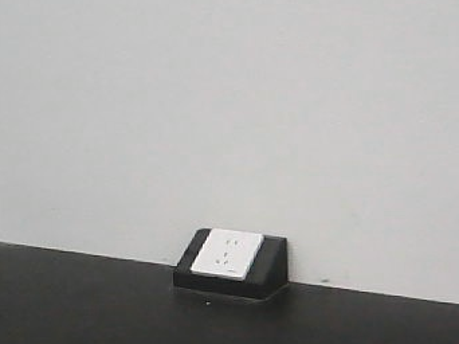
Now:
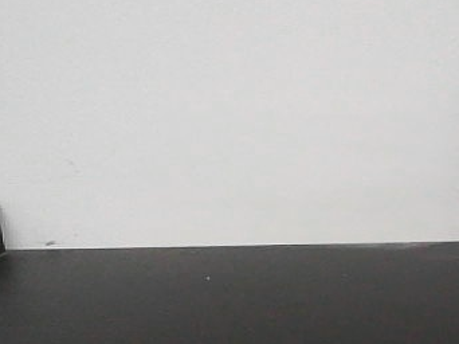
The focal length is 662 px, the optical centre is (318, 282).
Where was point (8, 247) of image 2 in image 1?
[291, 280]
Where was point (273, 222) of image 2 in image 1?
out of view
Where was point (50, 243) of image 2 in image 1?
[325, 281]
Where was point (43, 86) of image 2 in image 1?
[343, 146]
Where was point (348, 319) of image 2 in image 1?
out of view
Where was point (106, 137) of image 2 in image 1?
[388, 195]
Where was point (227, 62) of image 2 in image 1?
out of view
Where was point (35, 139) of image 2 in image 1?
[328, 190]
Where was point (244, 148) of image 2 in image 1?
out of view
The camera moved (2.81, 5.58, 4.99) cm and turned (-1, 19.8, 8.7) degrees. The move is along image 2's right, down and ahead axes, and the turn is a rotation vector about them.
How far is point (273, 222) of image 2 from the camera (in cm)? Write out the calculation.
Same point in image 1: out of view, so can't triangulate
Depth ≈ 87.9 cm
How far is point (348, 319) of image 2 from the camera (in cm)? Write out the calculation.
Same point in image 1: out of view, so can't triangulate
Depth ≈ 65.5 cm
